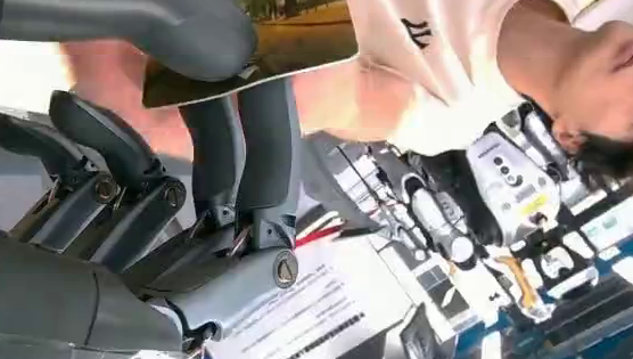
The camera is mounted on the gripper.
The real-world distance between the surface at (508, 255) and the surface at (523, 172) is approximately 0.33 m.
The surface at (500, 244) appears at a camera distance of 1.97 m.
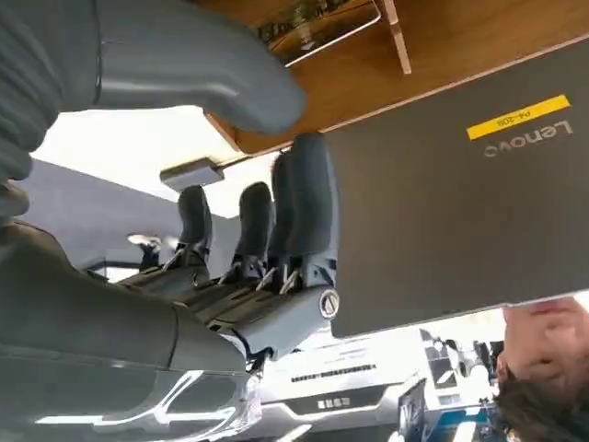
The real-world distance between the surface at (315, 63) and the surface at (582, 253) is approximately 0.21 m.
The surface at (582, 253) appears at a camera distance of 0.25 m.
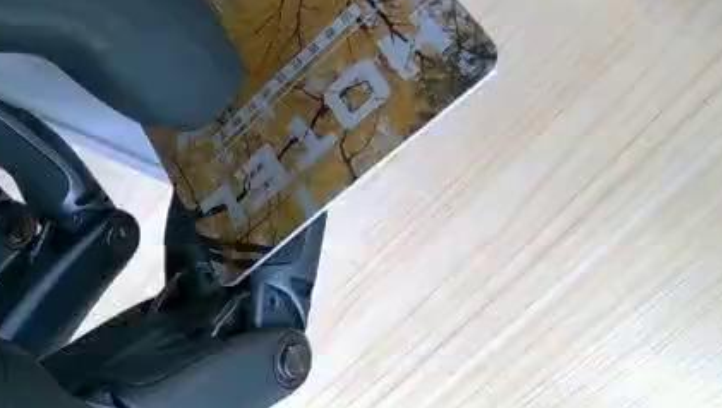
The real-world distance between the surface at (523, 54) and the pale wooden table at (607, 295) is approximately 0.11 m.
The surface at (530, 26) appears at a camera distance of 0.20 m.
